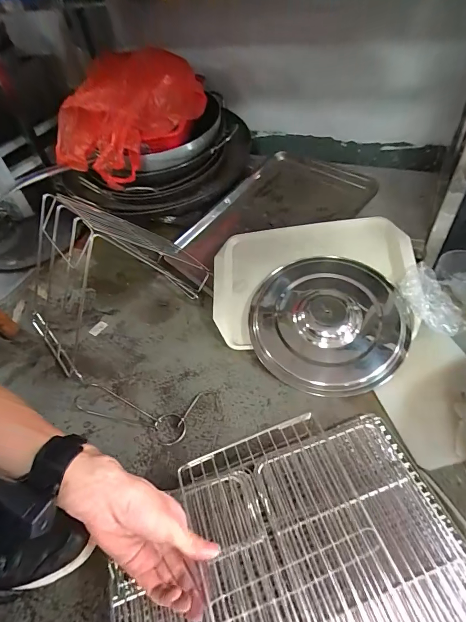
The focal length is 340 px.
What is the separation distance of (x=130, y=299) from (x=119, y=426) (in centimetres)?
32.5

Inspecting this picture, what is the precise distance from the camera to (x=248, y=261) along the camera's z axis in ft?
2.56

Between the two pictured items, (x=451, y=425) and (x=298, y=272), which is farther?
(x=298, y=272)

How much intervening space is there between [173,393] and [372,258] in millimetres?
497

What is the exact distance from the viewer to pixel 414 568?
0.37m

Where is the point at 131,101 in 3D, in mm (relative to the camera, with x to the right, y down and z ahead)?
(-230, -475, 769)

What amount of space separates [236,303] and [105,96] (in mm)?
563

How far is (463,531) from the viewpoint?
453mm

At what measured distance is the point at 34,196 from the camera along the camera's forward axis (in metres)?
1.07

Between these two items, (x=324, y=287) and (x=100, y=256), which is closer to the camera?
(x=324, y=287)

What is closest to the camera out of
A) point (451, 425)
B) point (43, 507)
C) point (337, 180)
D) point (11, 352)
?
point (43, 507)

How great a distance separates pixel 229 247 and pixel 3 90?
2.476 ft

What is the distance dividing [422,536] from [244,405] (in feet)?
1.02

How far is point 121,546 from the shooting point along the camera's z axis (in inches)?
13.48

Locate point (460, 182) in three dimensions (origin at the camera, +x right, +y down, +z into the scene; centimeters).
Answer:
(44.4, -25.0, 66.1)

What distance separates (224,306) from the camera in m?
0.75

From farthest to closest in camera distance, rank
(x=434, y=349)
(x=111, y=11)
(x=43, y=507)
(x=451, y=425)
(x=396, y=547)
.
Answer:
(x=111, y=11), (x=434, y=349), (x=451, y=425), (x=396, y=547), (x=43, y=507)

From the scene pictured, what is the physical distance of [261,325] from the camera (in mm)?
713

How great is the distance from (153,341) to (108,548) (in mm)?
433

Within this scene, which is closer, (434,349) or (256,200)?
(434,349)

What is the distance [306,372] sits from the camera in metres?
0.64

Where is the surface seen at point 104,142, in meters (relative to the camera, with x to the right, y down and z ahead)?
(-0.297, -0.388, 0.781)

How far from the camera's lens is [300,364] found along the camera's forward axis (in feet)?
2.13
